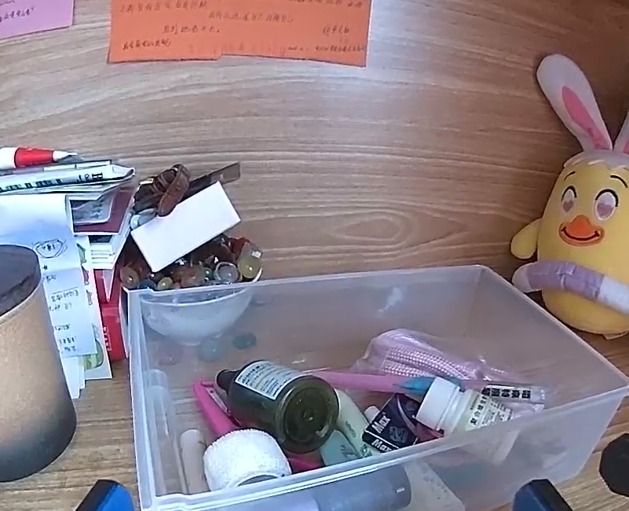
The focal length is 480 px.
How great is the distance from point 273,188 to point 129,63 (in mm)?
163

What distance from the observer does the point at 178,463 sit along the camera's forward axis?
232 mm

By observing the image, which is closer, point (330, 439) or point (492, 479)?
point (492, 479)

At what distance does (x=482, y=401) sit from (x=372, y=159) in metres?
0.264

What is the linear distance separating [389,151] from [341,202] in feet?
0.211

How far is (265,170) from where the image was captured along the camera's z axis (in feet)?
1.335

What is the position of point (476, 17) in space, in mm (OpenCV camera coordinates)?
(145, -229, 397)

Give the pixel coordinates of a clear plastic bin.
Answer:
(553,472)

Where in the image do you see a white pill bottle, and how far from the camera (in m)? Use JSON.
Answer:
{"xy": [462, 406], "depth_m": 0.218}

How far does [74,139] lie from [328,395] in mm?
284

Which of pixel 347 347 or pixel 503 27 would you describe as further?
pixel 503 27

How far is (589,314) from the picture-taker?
0.382m

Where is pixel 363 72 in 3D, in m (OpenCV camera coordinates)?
(0.041, -0.159, 0.396)

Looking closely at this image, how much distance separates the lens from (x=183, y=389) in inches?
11.99

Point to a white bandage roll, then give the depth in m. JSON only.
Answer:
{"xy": [246, 461], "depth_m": 0.193}

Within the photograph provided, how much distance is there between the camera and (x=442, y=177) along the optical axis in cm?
45.4

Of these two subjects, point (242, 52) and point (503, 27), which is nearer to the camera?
point (242, 52)

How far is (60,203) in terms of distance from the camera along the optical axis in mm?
232

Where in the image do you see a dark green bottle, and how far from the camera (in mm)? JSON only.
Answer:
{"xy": [286, 398], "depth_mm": 229}

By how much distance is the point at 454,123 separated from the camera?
0.435 m

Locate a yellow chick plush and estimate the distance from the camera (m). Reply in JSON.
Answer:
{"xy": [608, 237], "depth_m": 0.368}

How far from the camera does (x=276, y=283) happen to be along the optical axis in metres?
0.298
